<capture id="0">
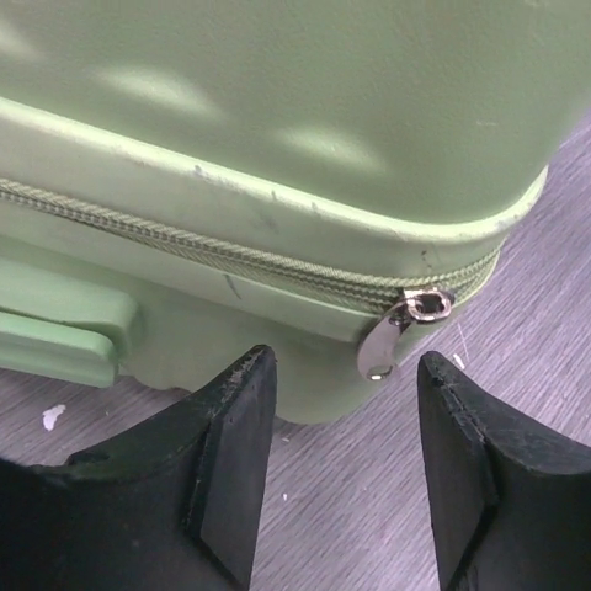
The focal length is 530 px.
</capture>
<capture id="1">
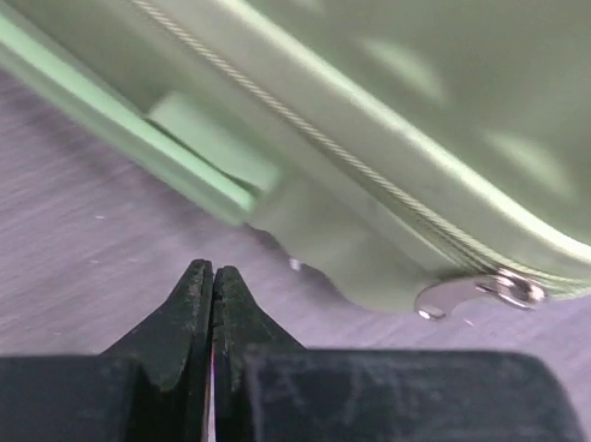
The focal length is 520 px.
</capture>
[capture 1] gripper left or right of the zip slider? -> left
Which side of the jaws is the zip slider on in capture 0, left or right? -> right
